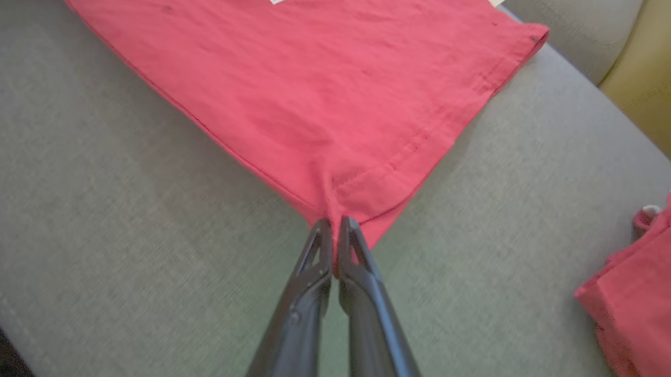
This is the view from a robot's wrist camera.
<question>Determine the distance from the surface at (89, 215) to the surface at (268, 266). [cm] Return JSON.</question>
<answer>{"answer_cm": 10.0}</answer>
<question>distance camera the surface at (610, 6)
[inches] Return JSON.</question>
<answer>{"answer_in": 18.3}</answer>
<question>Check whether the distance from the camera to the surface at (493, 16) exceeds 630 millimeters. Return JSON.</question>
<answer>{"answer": false}</answer>
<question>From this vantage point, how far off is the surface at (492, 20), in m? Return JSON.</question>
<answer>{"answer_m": 0.264}</answer>
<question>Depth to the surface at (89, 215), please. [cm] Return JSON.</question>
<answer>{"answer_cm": 15.4}</answer>
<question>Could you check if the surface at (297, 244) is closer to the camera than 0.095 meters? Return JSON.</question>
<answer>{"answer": false}</answer>
